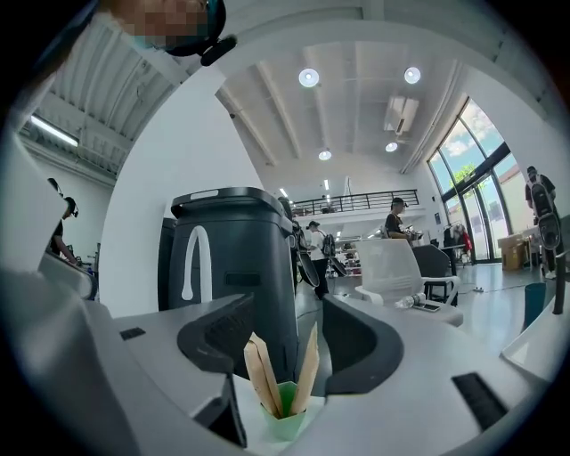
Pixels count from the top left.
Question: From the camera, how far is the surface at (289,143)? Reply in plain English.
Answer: From the lens, the surface at (289,143) is about 5.02 m away.

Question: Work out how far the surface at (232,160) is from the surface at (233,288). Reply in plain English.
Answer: The surface at (232,160) and the surface at (233,288) are 2.33 m apart.

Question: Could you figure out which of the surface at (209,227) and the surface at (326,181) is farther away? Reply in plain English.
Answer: Seen from the camera, of the surface at (209,227) and the surface at (326,181) the further one is the surface at (326,181).

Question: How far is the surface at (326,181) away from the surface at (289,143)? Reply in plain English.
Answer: Taking depth into account, the surface at (326,181) and the surface at (289,143) are 2.26 m apart.

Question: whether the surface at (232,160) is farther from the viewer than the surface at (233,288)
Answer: yes

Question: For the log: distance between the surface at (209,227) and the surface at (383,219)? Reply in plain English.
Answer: distance from the surface at (209,227) to the surface at (383,219) is roughly 5.51 m

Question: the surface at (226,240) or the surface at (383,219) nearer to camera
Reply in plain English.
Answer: Between the surface at (226,240) and the surface at (383,219), the one more in the foreground is the surface at (226,240).

